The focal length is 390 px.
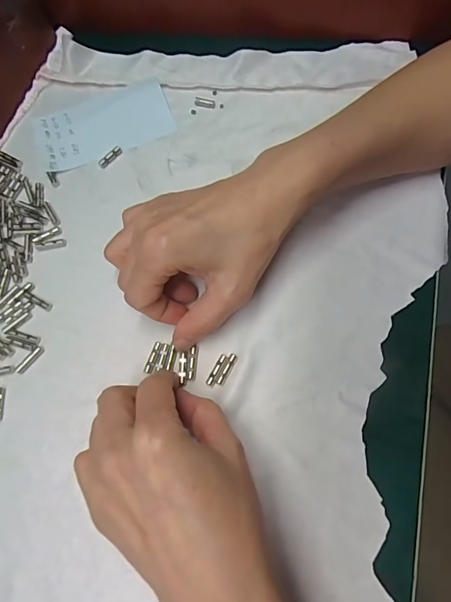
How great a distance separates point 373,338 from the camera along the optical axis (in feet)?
0.790

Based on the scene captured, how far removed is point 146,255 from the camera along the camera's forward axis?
20.3 centimetres

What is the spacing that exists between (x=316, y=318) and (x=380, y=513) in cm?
11.2

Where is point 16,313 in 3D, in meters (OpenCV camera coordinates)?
(-0.139, 0.008, 0.261)

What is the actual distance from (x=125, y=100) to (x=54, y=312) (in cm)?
17.8

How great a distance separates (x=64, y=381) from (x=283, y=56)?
29.6 cm

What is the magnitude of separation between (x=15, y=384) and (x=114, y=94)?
232 millimetres

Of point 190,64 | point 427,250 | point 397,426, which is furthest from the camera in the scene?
point 190,64

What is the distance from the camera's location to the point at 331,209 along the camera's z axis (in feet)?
0.883

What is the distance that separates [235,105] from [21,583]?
339mm

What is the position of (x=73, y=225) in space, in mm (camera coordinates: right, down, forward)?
(-109, -54, 282)

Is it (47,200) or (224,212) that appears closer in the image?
(224,212)

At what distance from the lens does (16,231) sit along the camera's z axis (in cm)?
28.0

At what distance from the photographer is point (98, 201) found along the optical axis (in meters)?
0.287

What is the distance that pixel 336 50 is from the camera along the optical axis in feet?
1.024

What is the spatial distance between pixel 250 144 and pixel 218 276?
0.429 feet

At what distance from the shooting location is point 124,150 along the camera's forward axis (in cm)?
29.8

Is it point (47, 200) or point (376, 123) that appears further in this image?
point (47, 200)

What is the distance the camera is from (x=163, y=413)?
174mm

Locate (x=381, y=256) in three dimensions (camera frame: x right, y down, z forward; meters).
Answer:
(0.102, -0.029, 0.257)

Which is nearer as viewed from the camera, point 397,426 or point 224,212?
point 224,212

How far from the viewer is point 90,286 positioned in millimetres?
268

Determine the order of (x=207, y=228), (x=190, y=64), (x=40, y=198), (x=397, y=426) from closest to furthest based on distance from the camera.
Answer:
1. (x=207, y=228)
2. (x=397, y=426)
3. (x=40, y=198)
4. (x=190, y=64)
